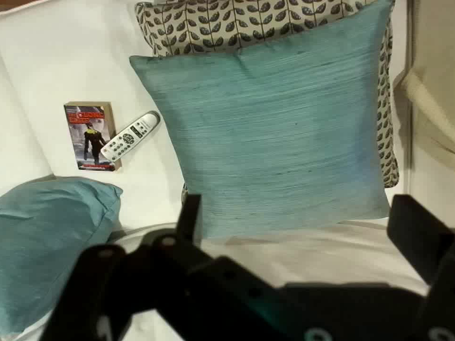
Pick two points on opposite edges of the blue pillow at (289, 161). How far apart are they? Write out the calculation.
Actual span ~ 31.5 cm
Edges: (263, 44), (305, 228)
Span in pixels = sqrt((305 - 263)**2 + (228 - 44)**2) = 189 px
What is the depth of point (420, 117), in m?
0.707
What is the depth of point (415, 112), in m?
0.716
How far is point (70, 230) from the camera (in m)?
0.861
